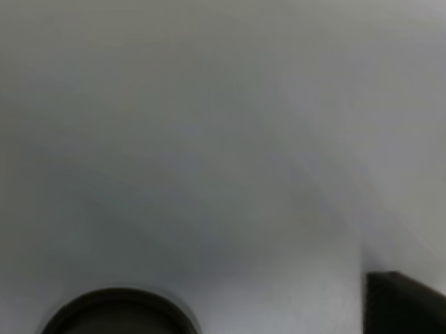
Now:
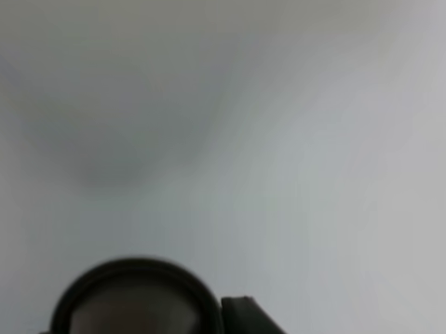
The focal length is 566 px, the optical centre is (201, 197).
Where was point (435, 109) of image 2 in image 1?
out of view
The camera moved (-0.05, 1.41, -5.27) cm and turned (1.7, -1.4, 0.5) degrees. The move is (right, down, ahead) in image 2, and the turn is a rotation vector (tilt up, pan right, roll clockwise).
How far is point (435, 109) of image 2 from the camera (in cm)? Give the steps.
Match in image 1: out of view, so can't triangulate
Estimated depth ≈ 18.5 cm
